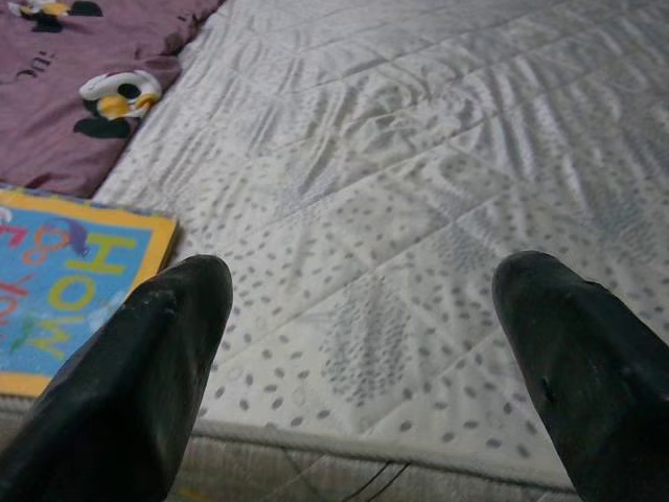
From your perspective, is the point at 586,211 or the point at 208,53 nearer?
the point at 586,211

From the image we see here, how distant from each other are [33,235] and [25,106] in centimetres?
22.9

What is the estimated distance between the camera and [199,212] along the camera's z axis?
405mm

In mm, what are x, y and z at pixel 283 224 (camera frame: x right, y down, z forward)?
(-49, -26, 394)

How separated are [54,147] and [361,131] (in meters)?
0.324

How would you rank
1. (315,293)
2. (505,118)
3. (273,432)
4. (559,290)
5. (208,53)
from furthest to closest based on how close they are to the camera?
(208,53), (505,118), (315,293), (273,432), (559,290)

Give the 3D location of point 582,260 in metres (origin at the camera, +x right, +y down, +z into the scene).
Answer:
(0.212, 0.007, 0.365)

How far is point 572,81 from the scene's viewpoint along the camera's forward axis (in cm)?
57.9

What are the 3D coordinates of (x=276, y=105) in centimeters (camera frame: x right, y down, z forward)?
(-7.5, -18.5, 53.1)

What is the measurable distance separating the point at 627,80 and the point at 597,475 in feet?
2.260

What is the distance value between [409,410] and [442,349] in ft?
0.173

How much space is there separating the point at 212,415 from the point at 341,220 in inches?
7.83

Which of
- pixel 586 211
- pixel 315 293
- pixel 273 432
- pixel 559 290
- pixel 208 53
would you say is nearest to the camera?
pixel 559 290

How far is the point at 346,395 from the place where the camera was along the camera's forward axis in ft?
0.949

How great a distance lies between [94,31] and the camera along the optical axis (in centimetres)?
61.9

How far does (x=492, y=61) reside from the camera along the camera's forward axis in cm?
61.3

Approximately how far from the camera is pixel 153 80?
53.6 cm

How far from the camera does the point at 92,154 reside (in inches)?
17.12

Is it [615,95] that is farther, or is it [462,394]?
[615,95]

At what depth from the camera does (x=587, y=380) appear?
0.066 metres

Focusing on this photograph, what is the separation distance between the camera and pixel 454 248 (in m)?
0.373

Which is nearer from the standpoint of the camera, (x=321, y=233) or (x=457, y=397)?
(x=457, y=397)

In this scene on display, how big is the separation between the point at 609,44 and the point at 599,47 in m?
0.022
